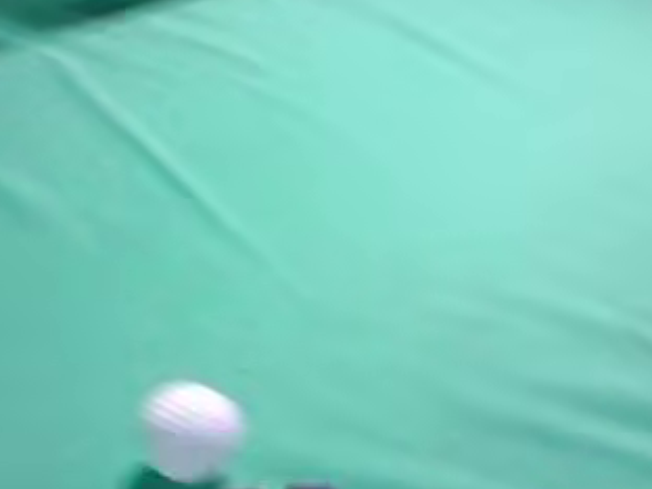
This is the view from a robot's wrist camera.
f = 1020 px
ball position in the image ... (193, 429)
